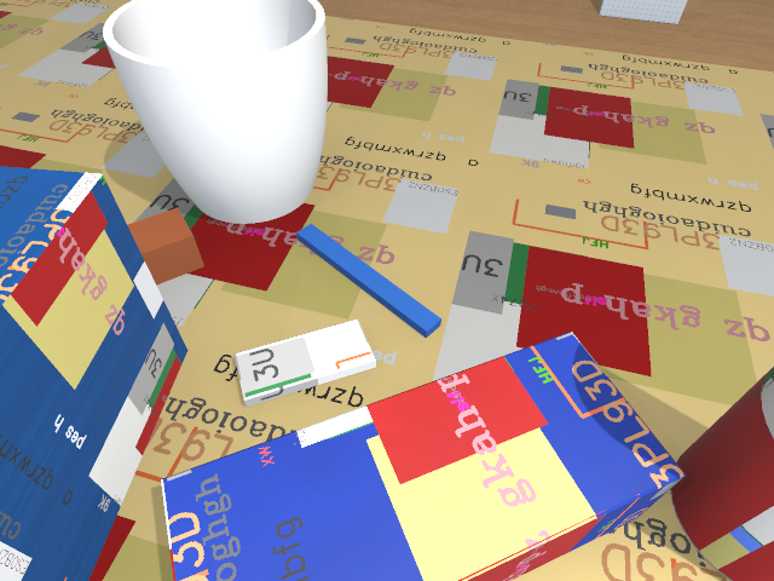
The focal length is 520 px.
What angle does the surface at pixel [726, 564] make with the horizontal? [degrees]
Approx. 90 deg.
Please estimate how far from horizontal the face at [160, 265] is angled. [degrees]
Approx. 90 deg.
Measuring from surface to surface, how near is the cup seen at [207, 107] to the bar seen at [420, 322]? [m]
Approx. 0.018 meters.
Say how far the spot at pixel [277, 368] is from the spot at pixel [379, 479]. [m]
Approx. 0.080 meters.
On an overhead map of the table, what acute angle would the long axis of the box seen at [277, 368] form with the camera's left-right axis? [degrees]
Approx. 20 deg.
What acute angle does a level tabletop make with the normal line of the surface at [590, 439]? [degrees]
Approx. 90 deg.
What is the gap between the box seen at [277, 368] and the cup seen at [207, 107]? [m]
Approx. 0.080 meters.
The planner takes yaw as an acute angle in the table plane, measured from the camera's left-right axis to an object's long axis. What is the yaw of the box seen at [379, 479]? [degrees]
Approx. 22 deg.
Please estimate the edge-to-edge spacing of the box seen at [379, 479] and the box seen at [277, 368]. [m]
Approx. 0.035 meters.
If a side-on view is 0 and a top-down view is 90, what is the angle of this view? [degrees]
Approx. 49 deg.
